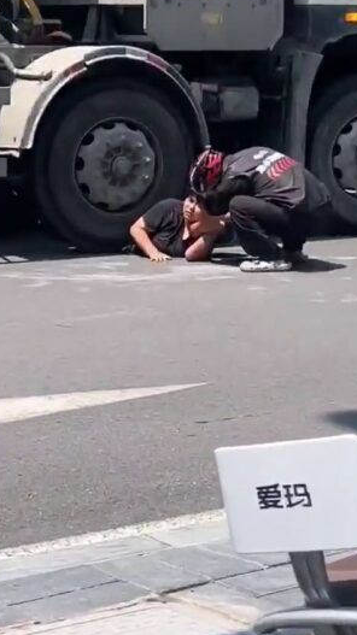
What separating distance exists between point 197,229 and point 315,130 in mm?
2075

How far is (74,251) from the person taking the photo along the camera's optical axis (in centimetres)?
1237

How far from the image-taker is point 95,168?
39.4 feet

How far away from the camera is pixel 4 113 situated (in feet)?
38.7

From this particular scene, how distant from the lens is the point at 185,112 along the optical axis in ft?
40.5

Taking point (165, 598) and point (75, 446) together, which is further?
point (75, 446)

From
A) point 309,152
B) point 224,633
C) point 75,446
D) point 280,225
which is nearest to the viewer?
point 224,633

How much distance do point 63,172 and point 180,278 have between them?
1.60 meters

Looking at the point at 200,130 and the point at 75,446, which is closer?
the point at 75,446

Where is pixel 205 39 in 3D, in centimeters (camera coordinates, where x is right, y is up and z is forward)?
(22, 223, 1239)

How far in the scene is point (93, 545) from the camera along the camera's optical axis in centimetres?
547

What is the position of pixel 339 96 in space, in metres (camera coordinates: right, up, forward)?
(1.36, 1.87, 13.14)

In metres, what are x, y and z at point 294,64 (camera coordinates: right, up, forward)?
(0.96, 2.09, 12.81)

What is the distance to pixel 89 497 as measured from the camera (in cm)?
596

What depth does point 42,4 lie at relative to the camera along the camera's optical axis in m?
13.0

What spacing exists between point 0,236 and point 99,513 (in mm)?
7614

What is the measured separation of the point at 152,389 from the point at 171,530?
2018mm

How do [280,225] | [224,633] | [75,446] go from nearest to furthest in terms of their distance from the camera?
[224,633] → [75,446] → [280,225]

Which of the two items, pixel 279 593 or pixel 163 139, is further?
pixel 163 139

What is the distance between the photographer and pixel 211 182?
11205 mm

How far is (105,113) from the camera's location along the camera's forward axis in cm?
1198

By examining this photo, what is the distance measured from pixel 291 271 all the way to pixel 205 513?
562 centimetres

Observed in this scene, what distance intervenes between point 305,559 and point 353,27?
1049 centimetres
